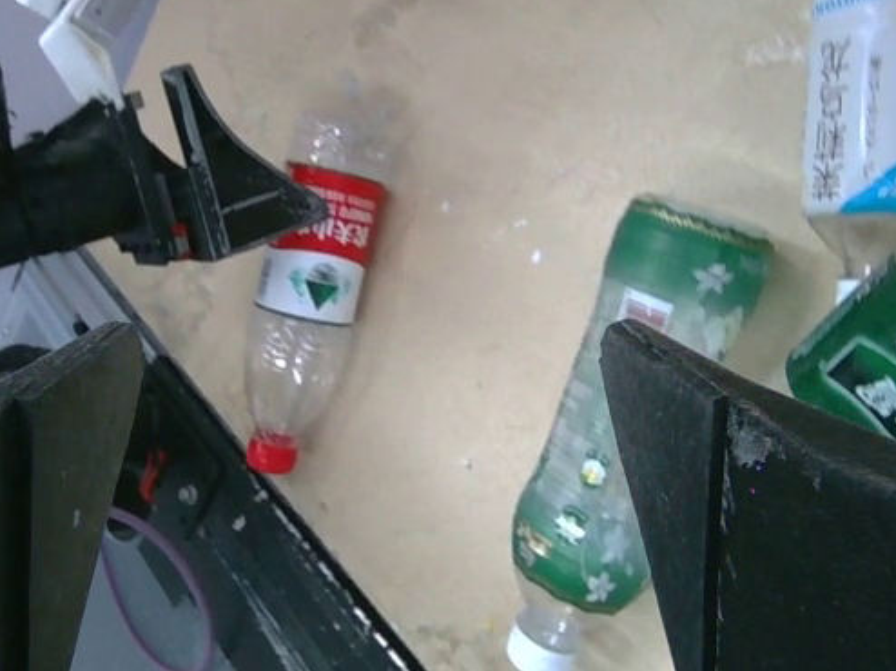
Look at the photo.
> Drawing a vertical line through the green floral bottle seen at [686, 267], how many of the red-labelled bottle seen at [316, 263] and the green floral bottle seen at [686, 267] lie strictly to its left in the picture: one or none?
one
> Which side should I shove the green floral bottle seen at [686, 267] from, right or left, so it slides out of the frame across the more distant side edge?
right
